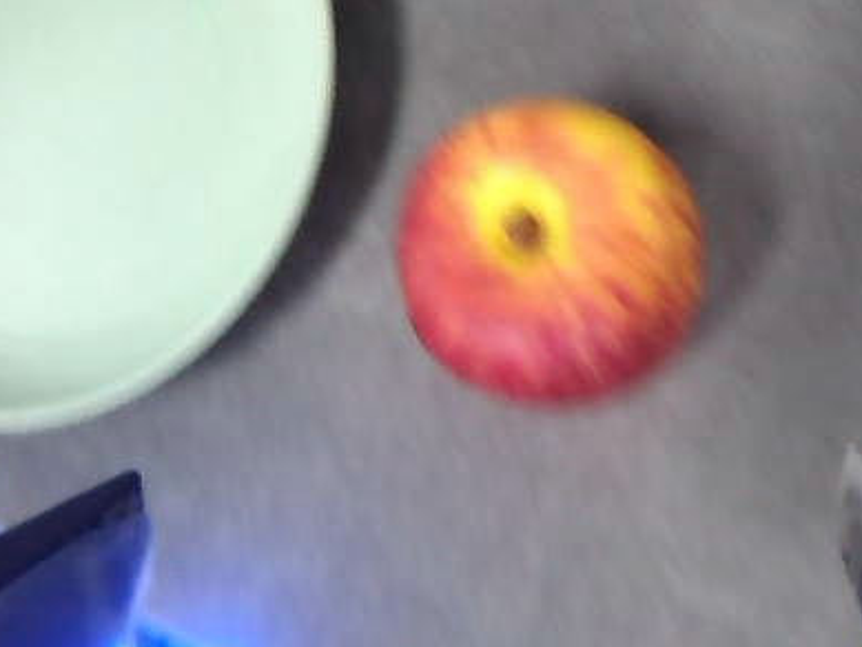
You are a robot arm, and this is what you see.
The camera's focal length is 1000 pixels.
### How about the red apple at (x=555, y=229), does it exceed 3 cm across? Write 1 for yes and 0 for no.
1

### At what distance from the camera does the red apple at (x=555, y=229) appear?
Looks like 21.8 cm.

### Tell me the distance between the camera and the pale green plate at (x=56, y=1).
I'd estimate 32.7 cm.

